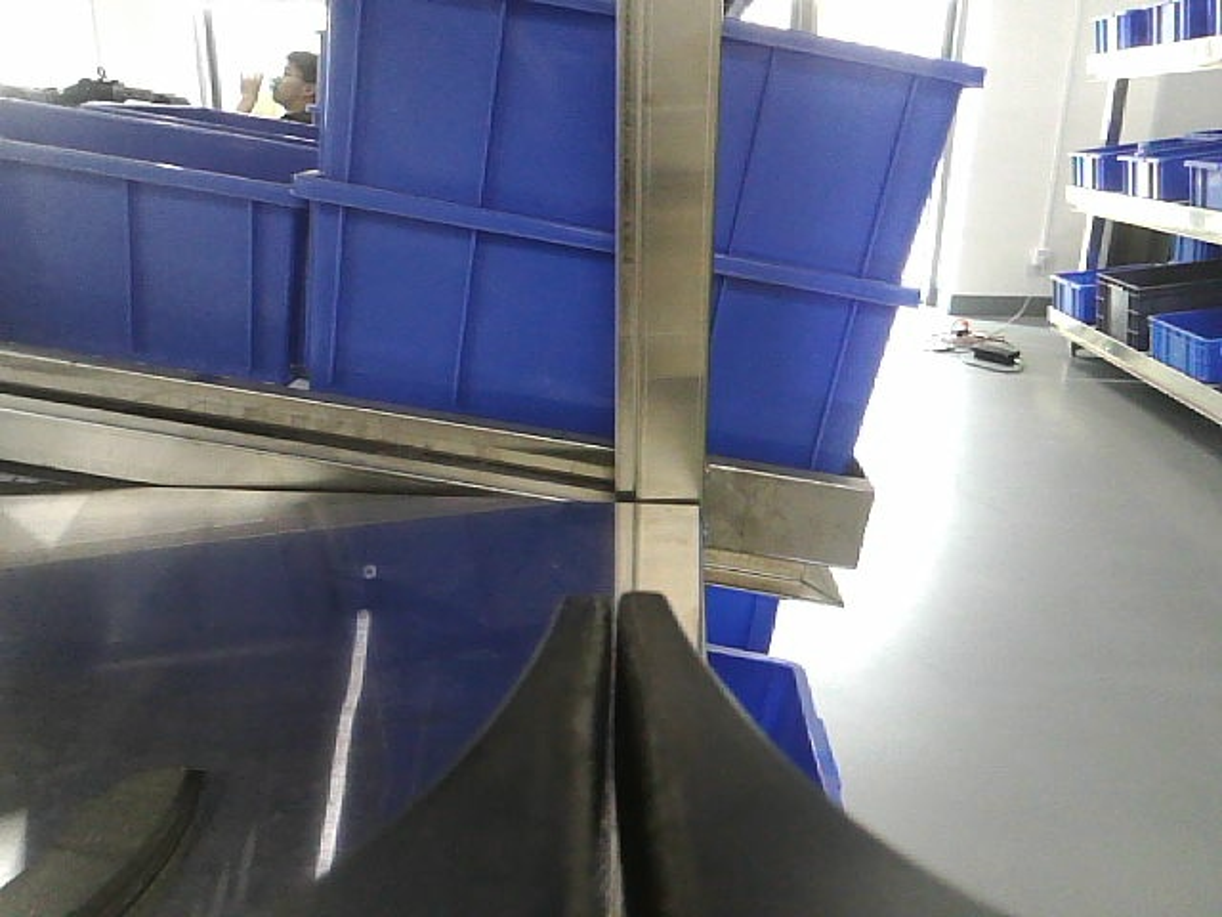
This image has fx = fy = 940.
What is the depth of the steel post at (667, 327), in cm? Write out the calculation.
True size ≈ 6.4 cm
Edges: (616, 327), (708, 328)
Size in pixels = √((708 − 616)² + (328 − 327)²) = 92 px
Depth = focal length × true size / size in pixels = 940 × 6.4 / 92 = 65.4 cm
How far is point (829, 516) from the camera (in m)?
0.744
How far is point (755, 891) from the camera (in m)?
0.060
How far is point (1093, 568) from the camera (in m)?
2.707
